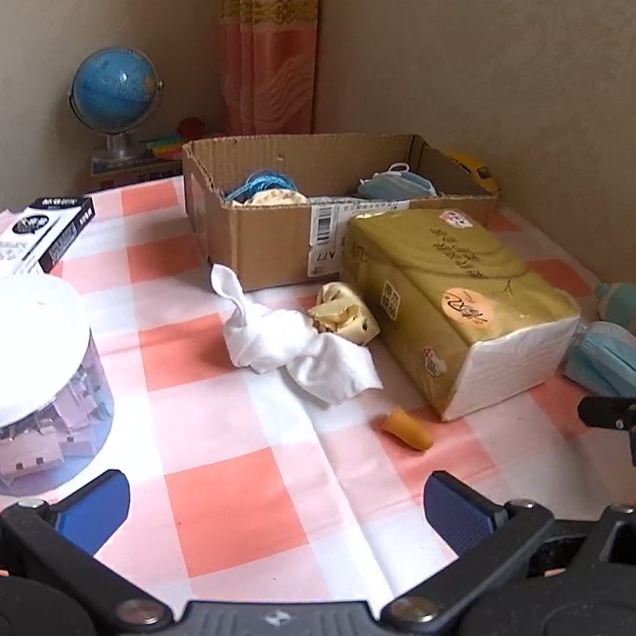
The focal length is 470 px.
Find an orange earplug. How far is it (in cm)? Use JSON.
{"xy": [407, 425], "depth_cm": 23.4}
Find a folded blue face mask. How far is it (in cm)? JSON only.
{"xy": [613, 360], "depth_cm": 24.6}
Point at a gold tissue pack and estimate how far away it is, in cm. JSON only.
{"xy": [457, 294], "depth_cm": 23.3}
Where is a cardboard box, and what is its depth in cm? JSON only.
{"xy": [283, 238], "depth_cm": 29.7}
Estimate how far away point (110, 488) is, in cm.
12.2
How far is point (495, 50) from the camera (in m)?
0.40
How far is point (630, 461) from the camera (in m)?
0.23
